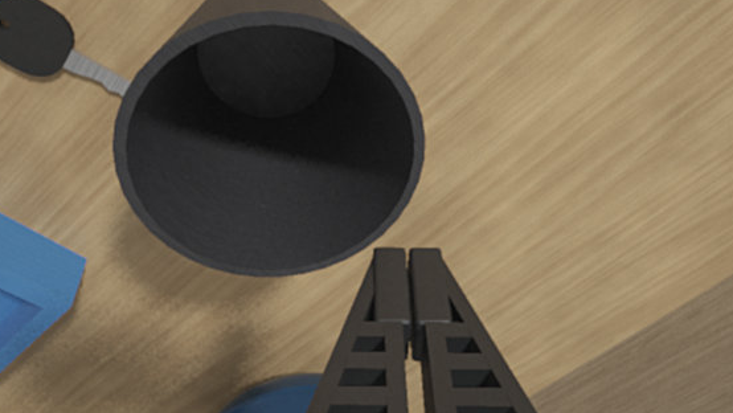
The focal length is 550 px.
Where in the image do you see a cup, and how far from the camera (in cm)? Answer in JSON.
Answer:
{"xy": [267, 134], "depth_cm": 20.8}

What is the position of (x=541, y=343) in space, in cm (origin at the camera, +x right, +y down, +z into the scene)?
(10.9, 8.5, 34.2)

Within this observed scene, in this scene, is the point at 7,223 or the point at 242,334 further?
the point at 242,334

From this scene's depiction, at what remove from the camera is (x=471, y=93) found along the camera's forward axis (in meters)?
0.229

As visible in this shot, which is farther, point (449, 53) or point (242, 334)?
point (242, 334)

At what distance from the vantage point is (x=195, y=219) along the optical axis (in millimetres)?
162

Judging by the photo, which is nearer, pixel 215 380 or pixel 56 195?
pixel 56 195

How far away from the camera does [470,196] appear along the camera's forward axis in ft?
0.861

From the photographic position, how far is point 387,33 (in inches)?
8.19

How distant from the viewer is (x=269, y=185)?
18.8 centimetres

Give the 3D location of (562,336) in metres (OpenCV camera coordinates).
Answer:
(0.122, 0.081, 0.342)

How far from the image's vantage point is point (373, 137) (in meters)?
0.174

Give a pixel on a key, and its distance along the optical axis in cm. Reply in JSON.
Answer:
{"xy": [40, 41], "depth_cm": 18.5}

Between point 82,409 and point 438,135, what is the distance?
24.6 cm

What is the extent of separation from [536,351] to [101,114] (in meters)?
0.279

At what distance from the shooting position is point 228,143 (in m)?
0.195

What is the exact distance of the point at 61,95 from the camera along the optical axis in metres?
0.200

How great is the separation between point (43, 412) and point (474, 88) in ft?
0.932

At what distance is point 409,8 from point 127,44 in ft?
0.333
